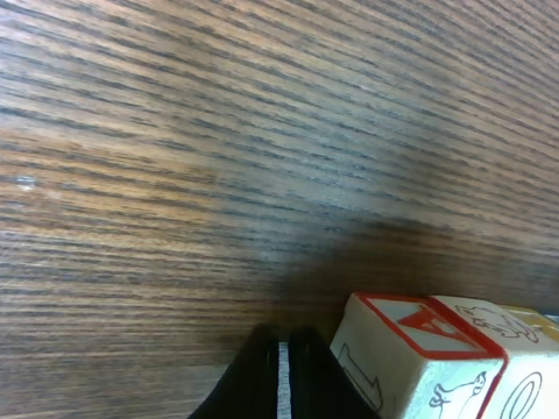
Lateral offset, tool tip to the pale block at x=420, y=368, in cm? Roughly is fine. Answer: right 3
